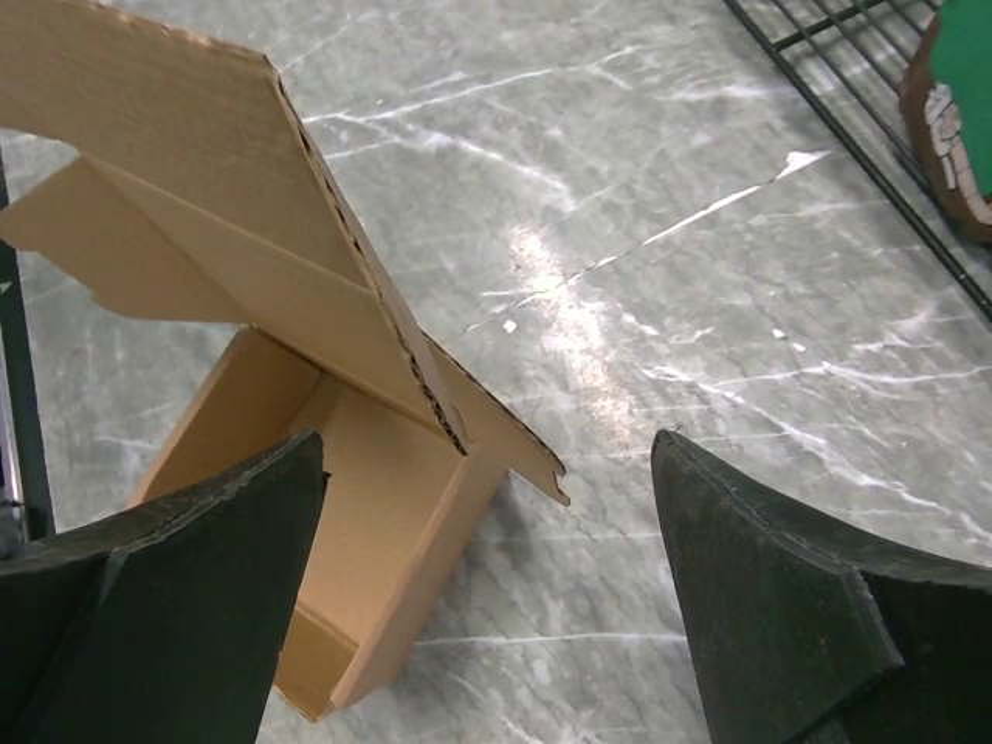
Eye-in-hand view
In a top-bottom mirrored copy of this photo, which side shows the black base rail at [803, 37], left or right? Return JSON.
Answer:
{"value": "right"}
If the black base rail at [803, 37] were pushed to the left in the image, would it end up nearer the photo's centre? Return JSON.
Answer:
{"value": "yes"}
